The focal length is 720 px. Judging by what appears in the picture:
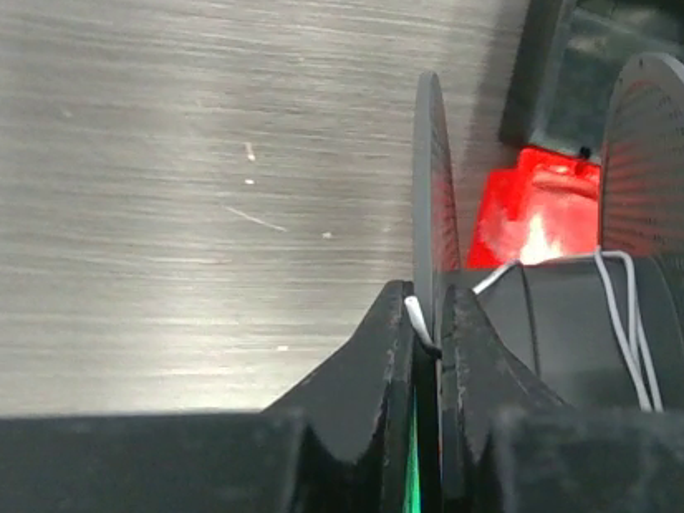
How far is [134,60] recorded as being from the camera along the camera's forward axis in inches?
16.39

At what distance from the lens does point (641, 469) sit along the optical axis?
0.03 meters

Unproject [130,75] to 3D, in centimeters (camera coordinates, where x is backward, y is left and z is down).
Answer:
(-41.7, 11.8, -10.3)

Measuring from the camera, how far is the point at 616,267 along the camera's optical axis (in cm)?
19.6

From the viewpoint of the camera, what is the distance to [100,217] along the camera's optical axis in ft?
1.39

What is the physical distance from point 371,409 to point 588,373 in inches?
4.30

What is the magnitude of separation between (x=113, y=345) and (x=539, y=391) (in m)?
0.38

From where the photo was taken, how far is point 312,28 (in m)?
0.43

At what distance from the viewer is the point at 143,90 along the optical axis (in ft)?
1.37

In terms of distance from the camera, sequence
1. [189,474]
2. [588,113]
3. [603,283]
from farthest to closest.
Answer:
[588,113] > [603,283] > [189,474]

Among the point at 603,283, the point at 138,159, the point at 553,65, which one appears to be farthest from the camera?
the point at 138,159

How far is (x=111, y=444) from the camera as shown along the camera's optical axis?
0.04 m

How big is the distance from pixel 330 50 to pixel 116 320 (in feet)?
0.66

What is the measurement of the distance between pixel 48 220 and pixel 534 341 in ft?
1.05

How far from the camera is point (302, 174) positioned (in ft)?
1.43

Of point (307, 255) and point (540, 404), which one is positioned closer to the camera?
point (540, 404)

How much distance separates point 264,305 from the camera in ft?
1.45

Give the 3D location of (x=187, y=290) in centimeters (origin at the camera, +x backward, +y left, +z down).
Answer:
(-43.4, 8.8, 1.9)

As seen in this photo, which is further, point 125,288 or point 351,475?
point 125,288

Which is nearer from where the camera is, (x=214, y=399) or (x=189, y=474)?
(x=189, y=474)

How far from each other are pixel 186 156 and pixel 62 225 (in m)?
0.08

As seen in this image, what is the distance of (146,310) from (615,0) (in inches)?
13.38

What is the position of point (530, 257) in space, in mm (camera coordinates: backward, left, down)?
(-383, -104, 1)
